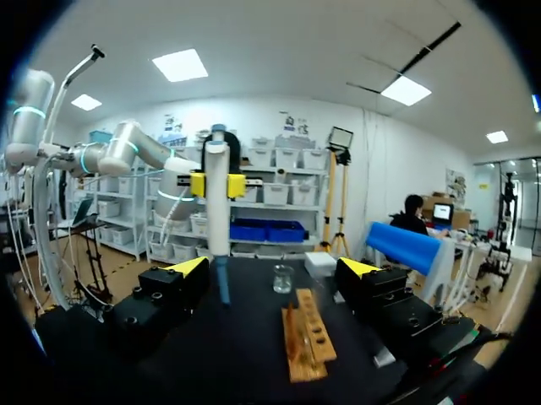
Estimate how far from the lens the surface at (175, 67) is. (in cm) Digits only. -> 155
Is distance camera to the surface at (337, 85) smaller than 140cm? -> No.
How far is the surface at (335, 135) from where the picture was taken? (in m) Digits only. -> 1.73
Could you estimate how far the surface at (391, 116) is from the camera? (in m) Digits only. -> 2.52
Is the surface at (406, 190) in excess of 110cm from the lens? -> Yes.
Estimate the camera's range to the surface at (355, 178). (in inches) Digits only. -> 100
